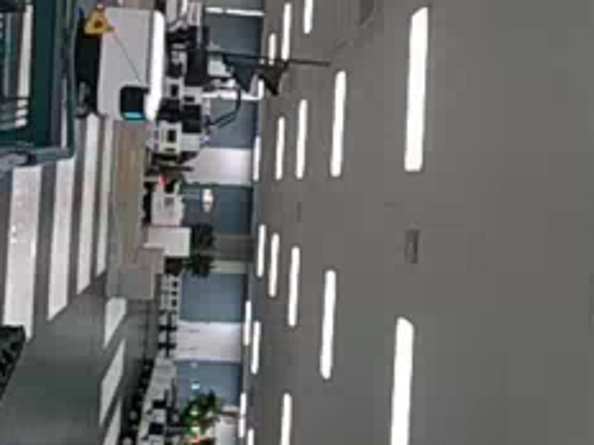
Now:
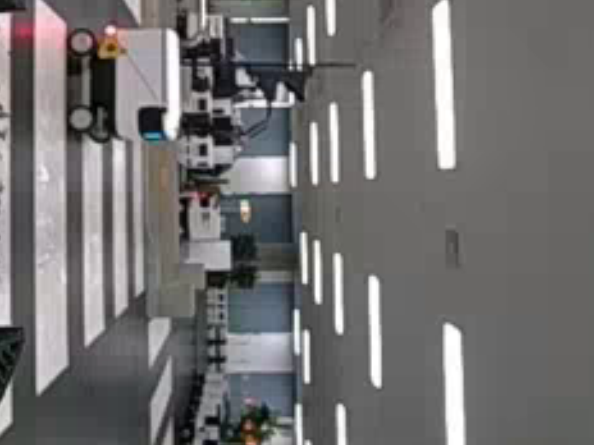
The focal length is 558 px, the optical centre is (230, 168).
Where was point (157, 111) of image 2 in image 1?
[139, 91]
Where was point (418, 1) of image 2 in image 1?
[399, 7]
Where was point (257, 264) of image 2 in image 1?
[213, 254]
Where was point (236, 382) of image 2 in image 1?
[184, 368]
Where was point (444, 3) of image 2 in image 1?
[423, 13]
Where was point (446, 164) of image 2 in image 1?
[412, 167]
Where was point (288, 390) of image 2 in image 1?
[234, 379]
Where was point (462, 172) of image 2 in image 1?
[426, 175]
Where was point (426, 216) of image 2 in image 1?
[388, 215]
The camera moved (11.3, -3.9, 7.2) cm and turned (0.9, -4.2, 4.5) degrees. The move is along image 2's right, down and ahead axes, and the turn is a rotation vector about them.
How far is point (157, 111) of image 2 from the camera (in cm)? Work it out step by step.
Match in image 1: (139, 91)
Lens distortion: small
Without the rotation = (139, 91) rotated by (-0.9, 4.2, -4.5) degrees = (175, 106)
Parallax in x = 175 − 157 = 18 px
Pixels from centre = 175 − 230 = -55 px
Depth = (focal length × move right − pixels from centre × move ahead) ÷ parallax = (558 × 11.3 − (-55) × 7.2) ÷ 18 = (6305.4 − (-396)) ÷ 18 = 6701.4 ÷ 18 = 372.3 cm
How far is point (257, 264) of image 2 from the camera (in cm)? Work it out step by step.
Match in image 1: (213, 254)
Lens distortion: small
Without the rotation = (213, 254) rotated by (-0.9, 4.2, -4.5) degrees = (261, 263)
Parallax in x = 261 − 257 = 4 px, too small to triangulate
Depth ≈ 1343.8 cm
